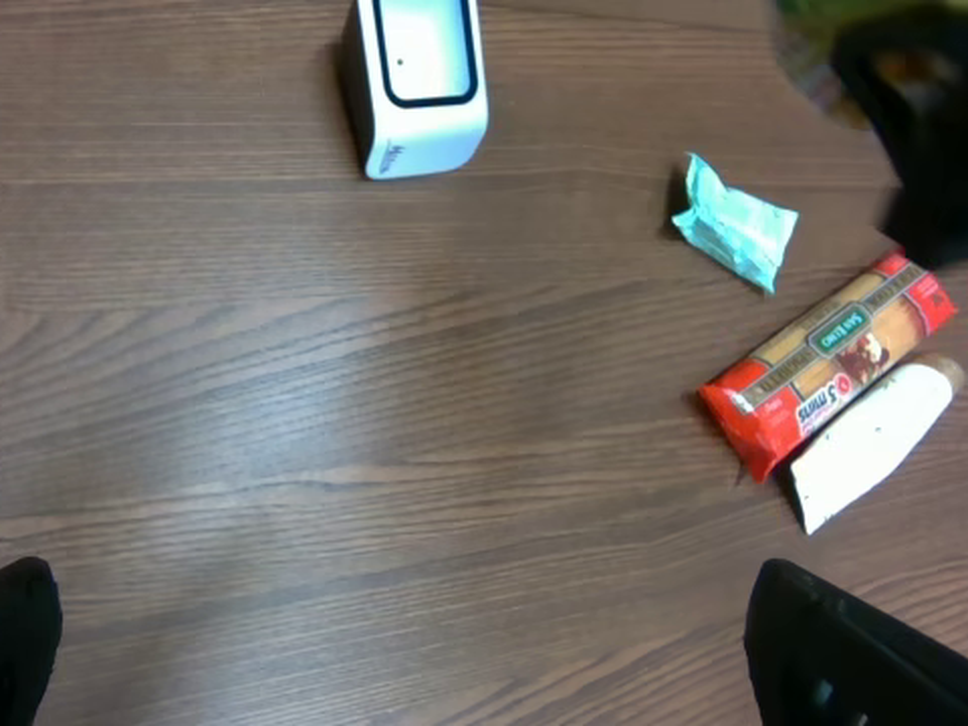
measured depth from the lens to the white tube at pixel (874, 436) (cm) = 56.0
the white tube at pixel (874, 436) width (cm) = 6.6
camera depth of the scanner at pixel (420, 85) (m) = 0.449
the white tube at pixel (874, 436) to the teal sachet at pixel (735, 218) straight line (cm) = 22.3
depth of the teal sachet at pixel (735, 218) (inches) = 22.4
